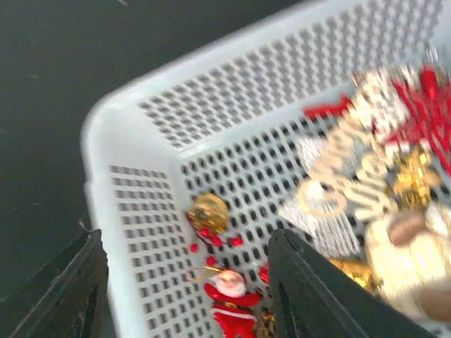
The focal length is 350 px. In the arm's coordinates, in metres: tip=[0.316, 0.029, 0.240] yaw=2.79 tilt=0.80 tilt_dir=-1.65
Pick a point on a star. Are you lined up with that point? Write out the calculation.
Star: at (434, 106)
Spot straight below the gripper: (256, 241)
Gap right in the image ≈ 0.154 m
Gap up in the image ≈ 0.106 m
Image right, in the arm's axes = (cos(yaw), sin(yaw)) = (cos(2.79), sin(2.79)) = (-0.939, 0.344)
Image up, in the arm's axes = (-sin(yaw), cos(yaw)) = (-0.344, -0.939)
Move = gap right × image right + gap up × image up = 0.154 × (-0.939, 0.344) + 0.106 × (-0.344, -0.939) = (-0.181, -0.047) m
New position = tip + move = (0.316, 0.029) + (-0.181, -0.047) = (0.135, -0.018) m
Distance to move = √((-0.181)² + (-0.047)²) = 0.187 m
Lined up (within 0.02 m)? 0.187 ≥ 0.02, so no
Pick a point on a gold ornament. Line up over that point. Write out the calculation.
Gold ornament: at (208, 214)
Spot straight below the gripper: (256, 241)
Gap right in the image ≈ -0.038 m
Gap up in the image ≈ 0.023 m
Image right, in the arm's axes = (cos(yaw), sin(yaw)) = (cos(2.79), sin(2.79)) = (-0.939, 0.344)
Image up, in the arm's axes = (-sin(yaw), cos(yaw)) = (-0.344, -0.939)
Move = gap right × image right + gap up × image up = -0.038 × (-0.939, 0.344) + 0.023 × (-0.344, -0.939) = (0.028, -0.035) m
New position = tip + move = (0.316, 0.029) + (0.028, -0.035) = (0.344, -0.006) m
Distance to move = √(0.028² + (-0.035)²) = 0.045 m
Lined up to begin with (within 0.02 m)? 0.045 ≥ 0.02, so no
